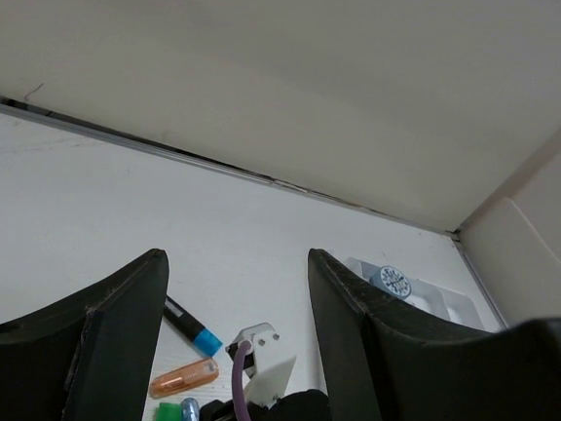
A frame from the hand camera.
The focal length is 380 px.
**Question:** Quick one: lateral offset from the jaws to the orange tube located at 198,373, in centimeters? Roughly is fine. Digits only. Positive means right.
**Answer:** -6

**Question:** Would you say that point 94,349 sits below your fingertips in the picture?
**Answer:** yes

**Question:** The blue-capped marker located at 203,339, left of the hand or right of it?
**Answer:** left

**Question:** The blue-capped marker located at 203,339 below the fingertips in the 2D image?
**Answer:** yes

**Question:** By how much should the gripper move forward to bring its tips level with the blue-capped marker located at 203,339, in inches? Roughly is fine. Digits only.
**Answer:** 4

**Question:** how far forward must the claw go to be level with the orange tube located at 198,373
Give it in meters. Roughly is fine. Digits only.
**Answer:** 0.06

